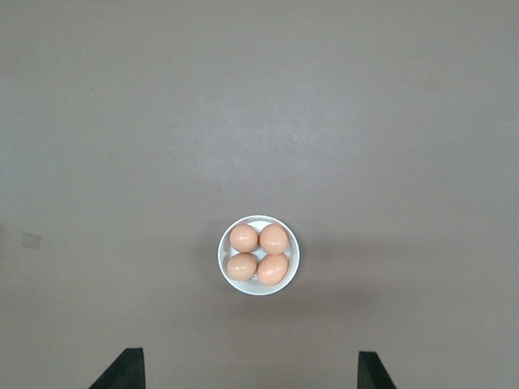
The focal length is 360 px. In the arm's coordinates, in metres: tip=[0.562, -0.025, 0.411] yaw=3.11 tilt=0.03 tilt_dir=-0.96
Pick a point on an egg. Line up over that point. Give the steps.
Egg: pixel (272, 267)
Spot straight below the gripper: (272, 244)
Offset right in the image ≈ 0.000 m
Offset up in the image ≈ -0.035 m
Image right, in the arm's axes = (cos(yaw), sin(yaw)) = (cos(3.11), sin(3.11)) = (-1.000, 0.032)
Image up, in the arm's axes = (-sin(yaw), cos(yaw)) = (-0.032, -1.000)
Move = offset right × image right + offset up × image up = 0.000 × (-1.000, 0.032) + (-0.035) × (-0.032, -1.000) = (0.001, 0.035) m
New position = tip + move = (0.562, -0.025) + (0.001, 0.035) = (0.563, 0.010) m
Length of the move = √(0.001² + 0.035²) = 0.035 m
Lined up to begin with (within 0.02 m)? 0.035 ≥ 0.02, so no
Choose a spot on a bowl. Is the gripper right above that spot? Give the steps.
Bowl: pixel (251, 286)
Spot straight below the gripper: (272, 244)
Offset right in the image ≈ -0.032 m
Offset up in the image ≈ -0.066 m
Image right, in the arm's axes = (cos(yaw), sin(yaw)) = (cos(3.11), sin(3.11)) = (-1.000, 0.032)
Image up, in the arm's axes = (-sin(yaw), cos(yaw)) = (-0.032, -1.000)
Move = offset right × image right + offset up × image up = -0.032 × (-1.000, 0.032) + (-0.066) × (-0.032, -1.000) = (0.034, 0.065) m
New position = tip + move = (0.562, -0.025) + (0.034, 0.065) = (0.596, 0.040) m
Length of the move = √(0.034² + 0.065²) = 0.073 m
Lined up (within 0.02 m)? 0.073 ≥ 0.02, so no
